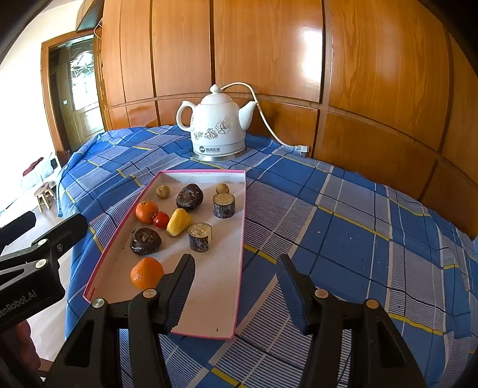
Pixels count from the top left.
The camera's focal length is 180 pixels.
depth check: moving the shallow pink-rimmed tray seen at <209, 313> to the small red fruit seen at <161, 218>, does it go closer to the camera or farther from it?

farther

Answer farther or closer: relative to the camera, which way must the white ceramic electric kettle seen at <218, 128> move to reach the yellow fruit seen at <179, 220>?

closer

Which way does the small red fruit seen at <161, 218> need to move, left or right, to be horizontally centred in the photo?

right

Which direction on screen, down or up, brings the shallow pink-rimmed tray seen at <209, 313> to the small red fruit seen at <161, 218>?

up

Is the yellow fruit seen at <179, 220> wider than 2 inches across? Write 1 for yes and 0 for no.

0

